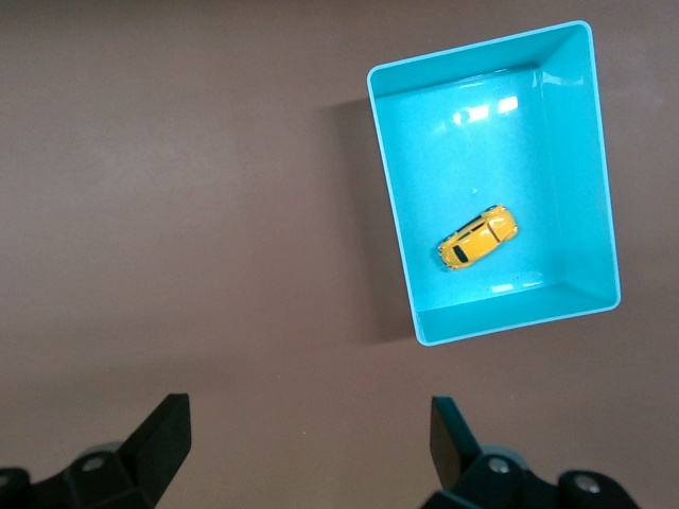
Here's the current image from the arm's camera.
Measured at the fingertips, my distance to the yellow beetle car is 43.5 cm.
